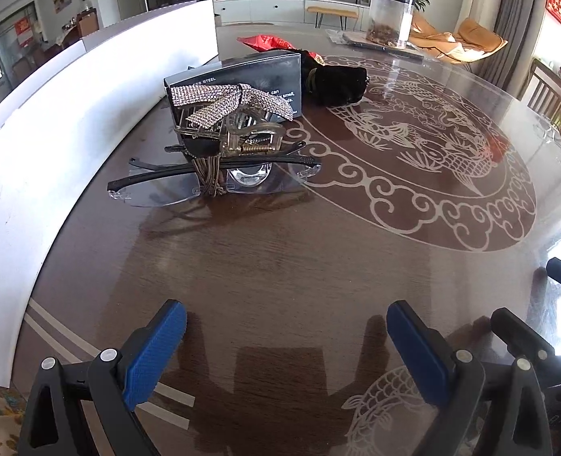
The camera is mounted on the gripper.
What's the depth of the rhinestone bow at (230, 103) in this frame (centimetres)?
approx. 13.1 cm
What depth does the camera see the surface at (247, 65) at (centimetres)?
approx. 14.4 cm
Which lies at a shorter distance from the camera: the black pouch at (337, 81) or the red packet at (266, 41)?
the black pouch
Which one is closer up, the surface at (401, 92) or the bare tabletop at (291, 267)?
the bare tabletop at (291, 267)
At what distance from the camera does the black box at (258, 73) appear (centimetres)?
approx. 15.0 cm
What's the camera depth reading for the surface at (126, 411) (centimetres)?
approx. 4.1 cm
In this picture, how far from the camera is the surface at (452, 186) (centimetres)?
approx. 16.6 cm
